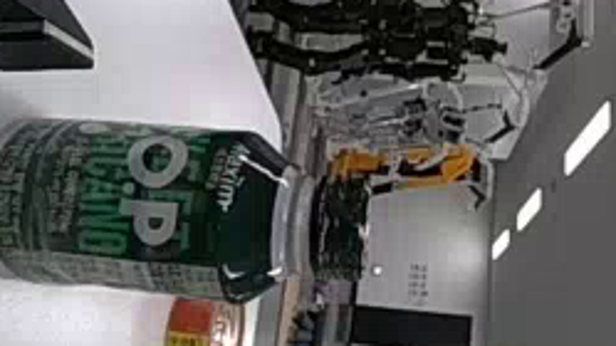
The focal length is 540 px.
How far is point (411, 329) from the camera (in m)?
10.573
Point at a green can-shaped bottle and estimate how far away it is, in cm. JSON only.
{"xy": [152, 208], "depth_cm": 18.0}
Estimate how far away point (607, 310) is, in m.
4.717
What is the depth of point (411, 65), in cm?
286.8
